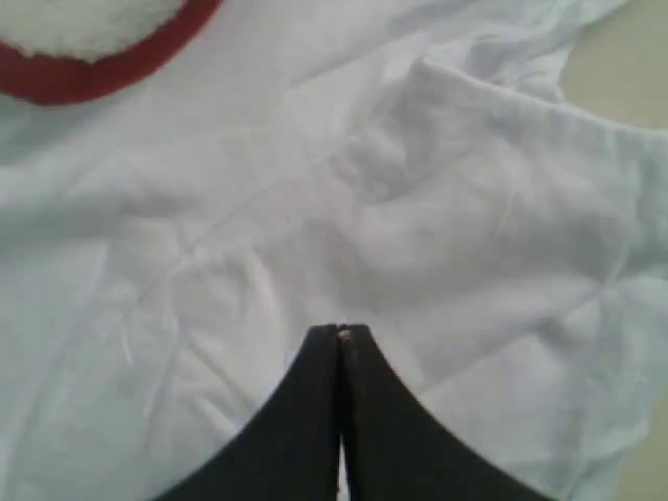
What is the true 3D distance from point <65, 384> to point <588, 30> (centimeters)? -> Approx. 19.6 cm
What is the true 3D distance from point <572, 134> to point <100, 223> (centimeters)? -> Approx. 15.0 cm
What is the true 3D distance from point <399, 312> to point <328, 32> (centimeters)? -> Approx. 9.1 cm
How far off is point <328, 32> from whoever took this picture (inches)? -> Approx. 6.1 in
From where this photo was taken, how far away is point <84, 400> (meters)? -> Approx. 0.156 m
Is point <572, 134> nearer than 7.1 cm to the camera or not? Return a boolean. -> False
